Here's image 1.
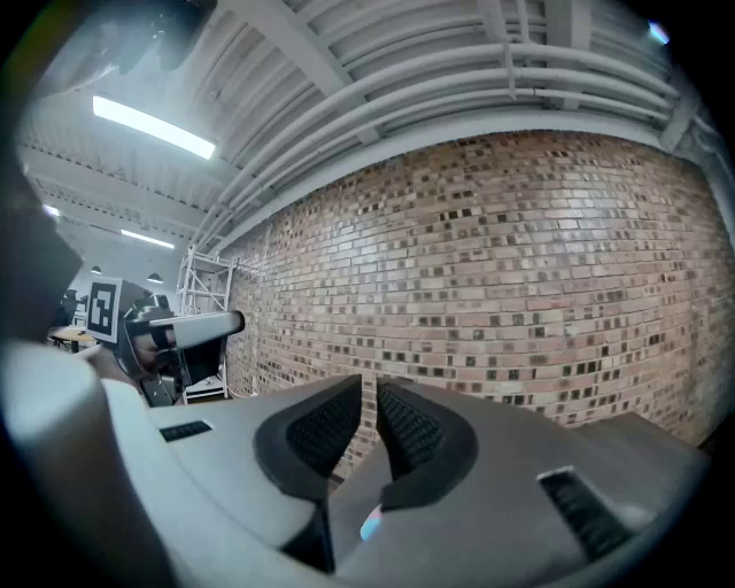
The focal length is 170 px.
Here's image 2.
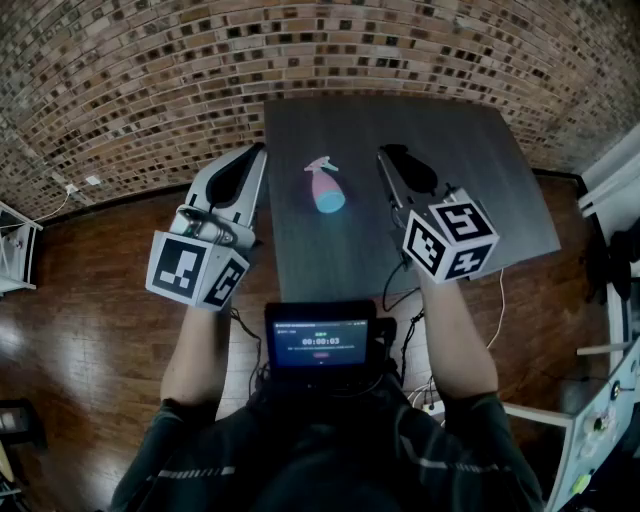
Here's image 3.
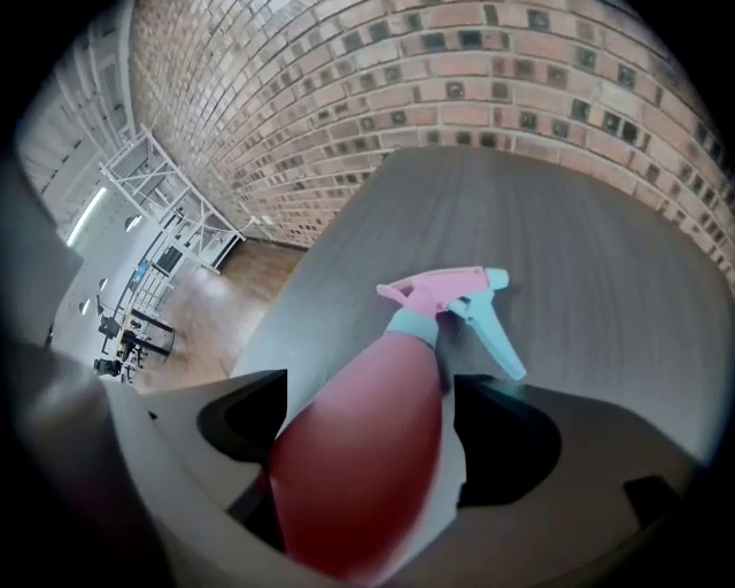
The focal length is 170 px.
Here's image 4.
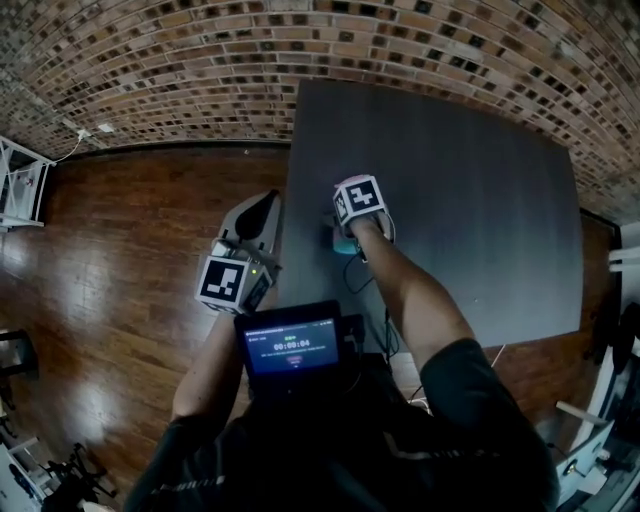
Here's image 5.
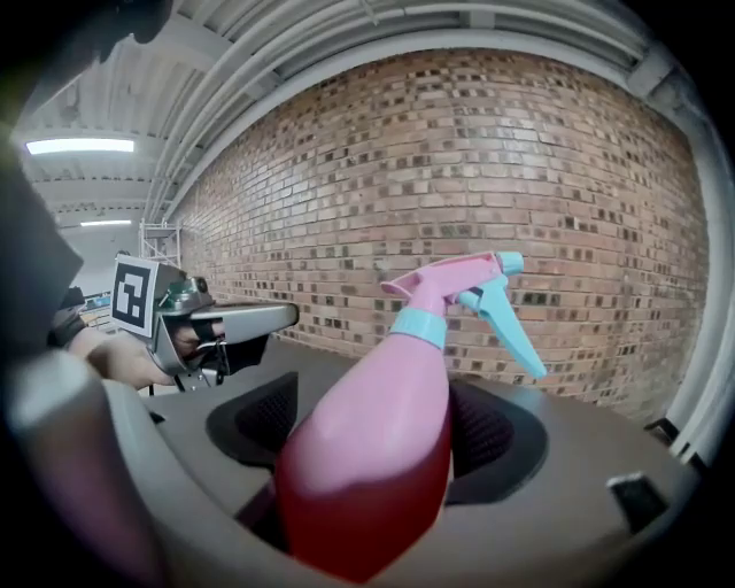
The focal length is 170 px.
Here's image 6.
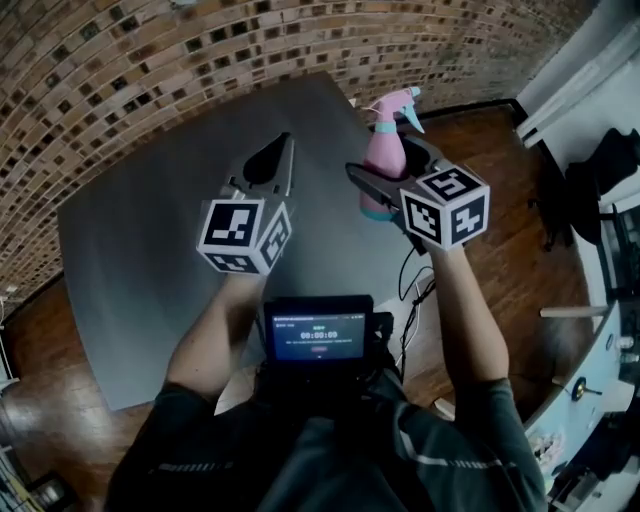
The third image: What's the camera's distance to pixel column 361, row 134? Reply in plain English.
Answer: Around 43.1 cm.
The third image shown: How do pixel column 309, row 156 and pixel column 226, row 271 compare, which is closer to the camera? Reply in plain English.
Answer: It looks like pixel column 309, row 156 is nearer.
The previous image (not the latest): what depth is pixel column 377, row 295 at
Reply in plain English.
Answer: It's 75.9 cm away.
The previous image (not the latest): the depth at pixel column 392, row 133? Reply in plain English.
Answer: Pixel column 392, row 133 sits about 60.8 cm away.
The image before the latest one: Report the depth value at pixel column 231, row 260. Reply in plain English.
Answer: Around 119.2 cm.
